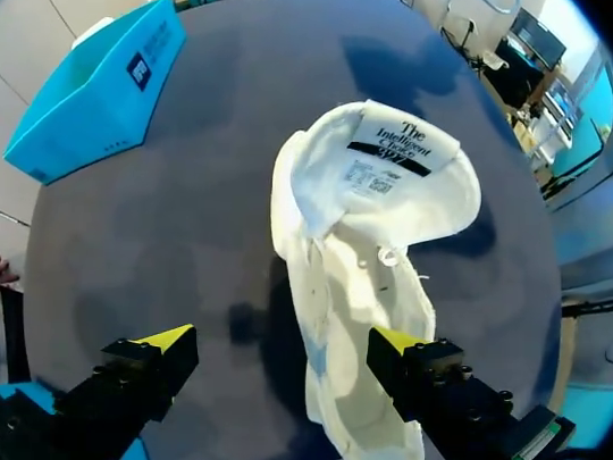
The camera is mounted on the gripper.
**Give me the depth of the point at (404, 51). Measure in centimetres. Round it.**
Close to 35 centimetres.

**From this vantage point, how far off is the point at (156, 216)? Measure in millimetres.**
The point at (156, 216) sits about 242 millimetres away.

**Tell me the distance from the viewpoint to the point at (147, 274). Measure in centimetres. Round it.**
That's 22 centimetres.

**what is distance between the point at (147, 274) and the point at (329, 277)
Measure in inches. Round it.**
About 8 inches, straight-line.

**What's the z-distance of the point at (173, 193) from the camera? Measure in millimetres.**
Somewhere near 251 millimetres.

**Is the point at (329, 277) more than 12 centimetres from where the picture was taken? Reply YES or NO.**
YES

